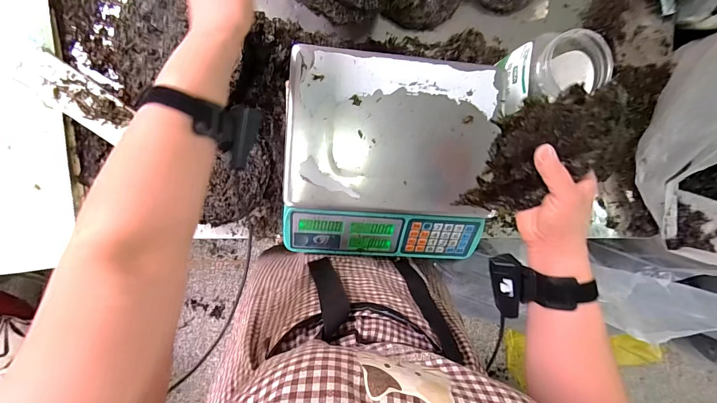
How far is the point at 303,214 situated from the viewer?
21.07 inches

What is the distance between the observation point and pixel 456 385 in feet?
0.784

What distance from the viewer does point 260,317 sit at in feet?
1.497

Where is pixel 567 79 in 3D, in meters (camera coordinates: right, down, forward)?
(0.359, -0.210, 0.592)

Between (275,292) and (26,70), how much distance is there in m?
0.551

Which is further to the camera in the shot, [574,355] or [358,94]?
[358,94]

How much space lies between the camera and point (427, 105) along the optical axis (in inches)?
20.21

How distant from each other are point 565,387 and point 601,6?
758 millimetres

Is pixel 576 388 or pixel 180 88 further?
pixel 576 388

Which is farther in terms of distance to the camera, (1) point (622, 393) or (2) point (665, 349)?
(2) point (665, 349)

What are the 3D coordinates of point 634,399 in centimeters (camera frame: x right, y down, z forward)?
(124.9, 89.7, 156.0)

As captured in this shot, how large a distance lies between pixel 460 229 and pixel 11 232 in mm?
777

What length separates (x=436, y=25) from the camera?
26.97 inches

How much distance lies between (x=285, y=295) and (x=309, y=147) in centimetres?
21.0

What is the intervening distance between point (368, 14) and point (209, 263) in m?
1.035

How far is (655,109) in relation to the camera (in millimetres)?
742

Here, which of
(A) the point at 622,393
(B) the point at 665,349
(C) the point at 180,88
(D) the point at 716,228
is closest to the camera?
(C) the point at 180,88

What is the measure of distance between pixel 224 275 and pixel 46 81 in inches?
33.25

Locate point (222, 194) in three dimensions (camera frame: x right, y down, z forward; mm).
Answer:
(-247, -14, 628)

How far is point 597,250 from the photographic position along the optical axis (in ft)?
2.789

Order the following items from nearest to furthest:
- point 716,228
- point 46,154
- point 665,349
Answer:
point 46,154
point 716,228
point 665,349

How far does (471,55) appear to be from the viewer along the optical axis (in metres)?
0.696

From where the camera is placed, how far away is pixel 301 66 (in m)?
0.485
